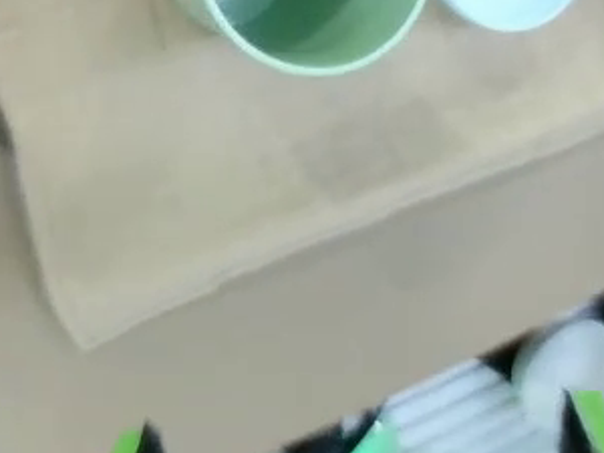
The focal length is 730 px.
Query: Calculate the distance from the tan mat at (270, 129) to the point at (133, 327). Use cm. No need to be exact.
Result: That's roughly 14 centimetres.
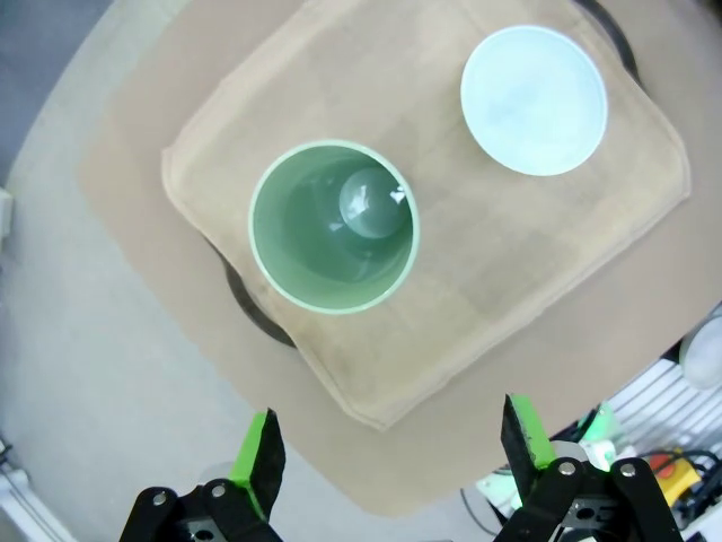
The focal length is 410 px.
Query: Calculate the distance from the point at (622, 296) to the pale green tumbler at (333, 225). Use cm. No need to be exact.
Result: That's roughly 28 centimetres.
